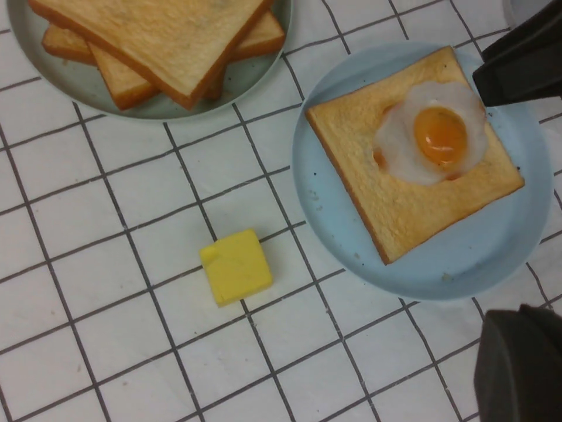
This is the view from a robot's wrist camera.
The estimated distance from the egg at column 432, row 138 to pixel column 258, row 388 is 8 inches.
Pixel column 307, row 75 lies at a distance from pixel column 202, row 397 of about 9 inches.
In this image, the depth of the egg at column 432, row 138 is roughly 14 inches.
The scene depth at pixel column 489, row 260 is 14 inches.
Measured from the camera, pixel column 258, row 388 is 13 inches away.
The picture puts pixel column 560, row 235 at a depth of 15 inches.
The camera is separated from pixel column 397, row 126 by 14 inches.
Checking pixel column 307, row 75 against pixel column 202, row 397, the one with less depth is pixel column 202, row 397.
